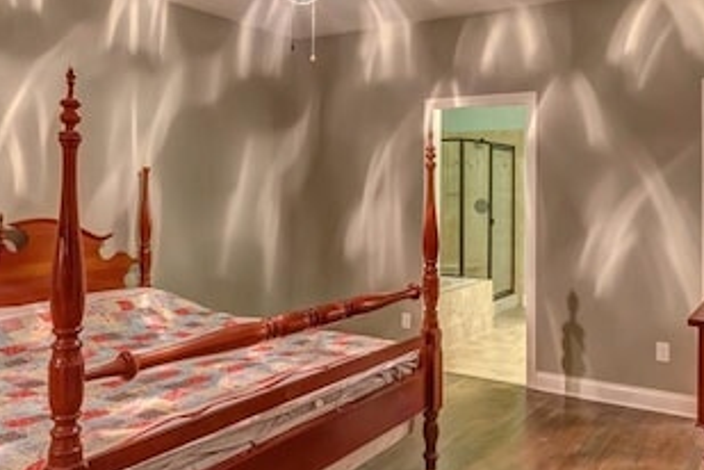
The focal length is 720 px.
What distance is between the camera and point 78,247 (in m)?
1.93

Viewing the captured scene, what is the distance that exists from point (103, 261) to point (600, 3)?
3.49 metres

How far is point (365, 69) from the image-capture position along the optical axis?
5.51 meters

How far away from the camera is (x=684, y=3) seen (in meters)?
4.24

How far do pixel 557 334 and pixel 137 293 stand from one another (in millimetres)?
2685

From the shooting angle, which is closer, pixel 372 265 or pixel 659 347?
pixel 659 347

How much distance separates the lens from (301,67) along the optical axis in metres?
5.77

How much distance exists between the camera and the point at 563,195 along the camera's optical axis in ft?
15.6

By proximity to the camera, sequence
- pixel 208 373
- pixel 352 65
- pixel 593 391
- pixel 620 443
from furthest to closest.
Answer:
pixel 352 65 → pixel 593 391 → pixel 620 443 → pixel 208 373

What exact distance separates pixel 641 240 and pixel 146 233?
3.08m

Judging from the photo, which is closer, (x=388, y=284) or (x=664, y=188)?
(x=664, y=188)

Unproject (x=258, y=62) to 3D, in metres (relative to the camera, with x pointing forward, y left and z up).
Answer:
(5.54, 0.73, 1.36)

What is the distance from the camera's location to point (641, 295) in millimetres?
4506

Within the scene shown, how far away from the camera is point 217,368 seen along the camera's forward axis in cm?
309

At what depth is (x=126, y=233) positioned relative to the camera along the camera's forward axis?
4514 millimetres

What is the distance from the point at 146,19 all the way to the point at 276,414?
3.03m

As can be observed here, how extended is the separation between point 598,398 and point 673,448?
0.82m

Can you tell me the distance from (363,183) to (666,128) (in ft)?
7.26

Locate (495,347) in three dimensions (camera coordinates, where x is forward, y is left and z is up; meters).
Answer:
(6.37, -1.25, -0.96)

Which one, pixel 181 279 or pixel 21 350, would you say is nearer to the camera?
pixel 21 350

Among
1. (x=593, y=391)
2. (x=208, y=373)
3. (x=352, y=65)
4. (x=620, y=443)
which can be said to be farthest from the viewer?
(x=352, y=65)

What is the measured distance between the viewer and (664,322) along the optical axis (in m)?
4.45

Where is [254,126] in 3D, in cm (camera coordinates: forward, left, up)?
(549, 76, 85)
